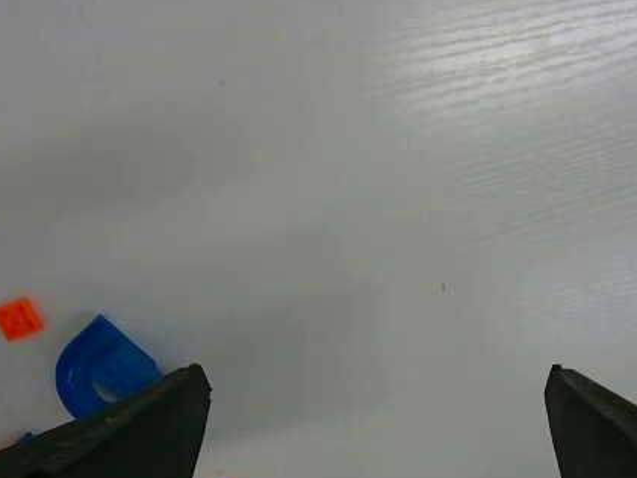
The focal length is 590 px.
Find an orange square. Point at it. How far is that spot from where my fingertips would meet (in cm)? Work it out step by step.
Where the fingertips would meet: at (373, 381), depth ≈ 14.9 cm
Orange square: at (17, 316), depth ≈ 26.1 cm
Ahead = object depth − fingertip depth = 26.1 − 14.9 = 11.2 cm
Right of the fingertips ≈ -16.4 cm
Down from the fingertips ≈ -1.4 cm
Total distance = √(ahead² + right² + down²) = √(11.2² + (-16.4)² + (-1.4)²) = 19.9 cm
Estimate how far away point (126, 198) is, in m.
0.253
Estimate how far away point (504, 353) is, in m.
0.300
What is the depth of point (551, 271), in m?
0.290
